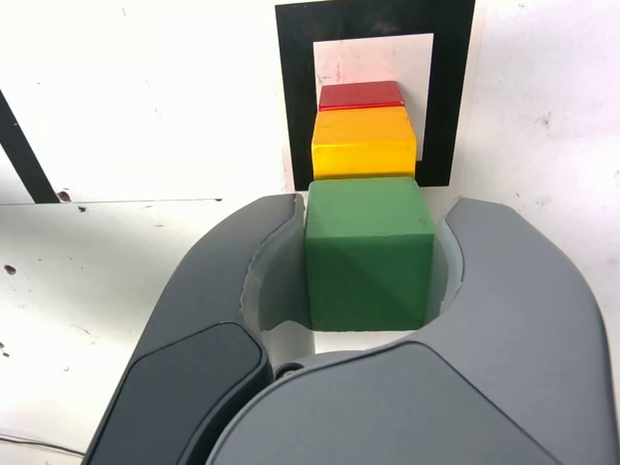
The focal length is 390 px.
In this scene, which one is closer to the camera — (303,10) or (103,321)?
(303,10)

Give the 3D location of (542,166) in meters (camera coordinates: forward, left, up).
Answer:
(0.232, -0.138, 0.039)

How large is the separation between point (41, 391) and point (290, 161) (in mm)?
404

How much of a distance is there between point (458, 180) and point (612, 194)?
9.4cm

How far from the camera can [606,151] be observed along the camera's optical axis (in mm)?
224

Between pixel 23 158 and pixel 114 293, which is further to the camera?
pixel 114 293

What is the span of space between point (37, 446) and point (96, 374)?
0.212 m

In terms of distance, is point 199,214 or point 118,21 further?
point 199,214

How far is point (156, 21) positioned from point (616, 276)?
13.25 inches

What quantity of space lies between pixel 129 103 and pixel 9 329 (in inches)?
11.06

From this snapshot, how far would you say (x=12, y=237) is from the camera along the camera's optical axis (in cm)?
29.5

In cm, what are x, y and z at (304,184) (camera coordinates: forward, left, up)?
(25.1, 0.4, 3.1)

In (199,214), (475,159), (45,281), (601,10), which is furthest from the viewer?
(45,281)

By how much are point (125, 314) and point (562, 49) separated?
1.183 ft

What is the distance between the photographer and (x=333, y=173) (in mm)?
146

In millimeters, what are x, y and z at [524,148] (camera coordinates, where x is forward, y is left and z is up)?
(227, -125, 49)

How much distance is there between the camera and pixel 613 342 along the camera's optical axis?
311mm

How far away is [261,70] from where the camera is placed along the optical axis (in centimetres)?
21.2

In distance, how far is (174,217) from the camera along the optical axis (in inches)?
10.74

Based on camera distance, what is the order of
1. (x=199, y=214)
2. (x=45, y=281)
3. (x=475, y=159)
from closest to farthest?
(x=475, y=159), (x=199, y=214), (x=45, y=281)

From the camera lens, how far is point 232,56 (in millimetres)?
209

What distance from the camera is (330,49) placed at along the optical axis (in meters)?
0.203

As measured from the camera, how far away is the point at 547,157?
229mm
